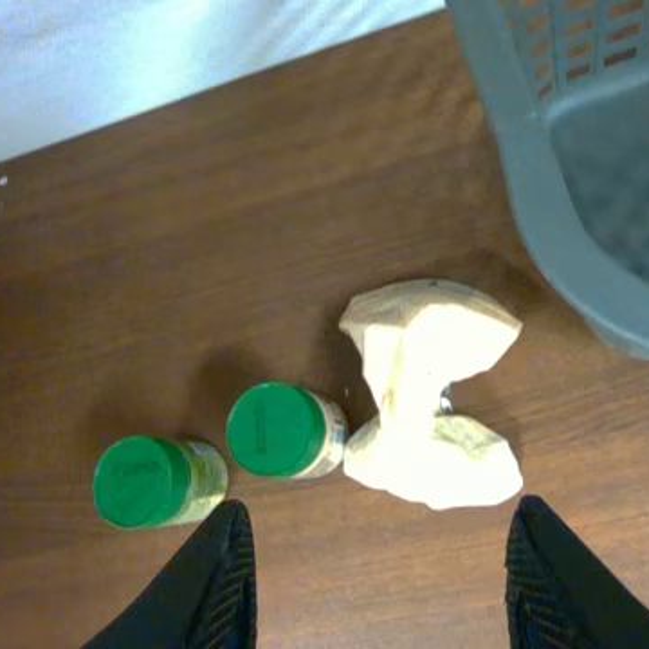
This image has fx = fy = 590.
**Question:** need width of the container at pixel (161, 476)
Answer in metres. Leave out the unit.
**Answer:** 0.061

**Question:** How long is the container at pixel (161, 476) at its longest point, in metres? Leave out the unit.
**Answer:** 0.096

